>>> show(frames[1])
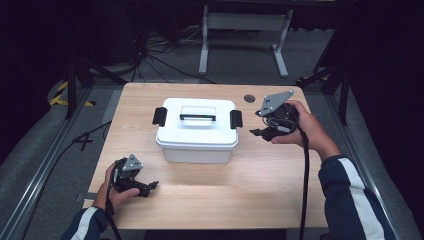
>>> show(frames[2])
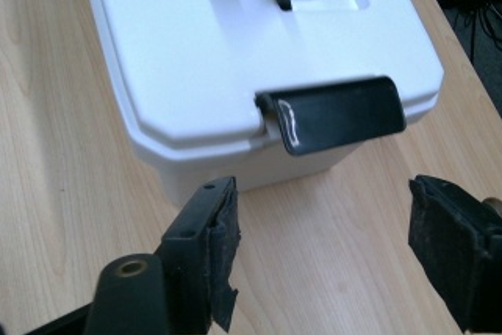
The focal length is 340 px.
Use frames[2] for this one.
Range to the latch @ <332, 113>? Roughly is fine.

Roughly 157 millimetres.

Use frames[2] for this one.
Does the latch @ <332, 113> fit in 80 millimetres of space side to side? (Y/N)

Y

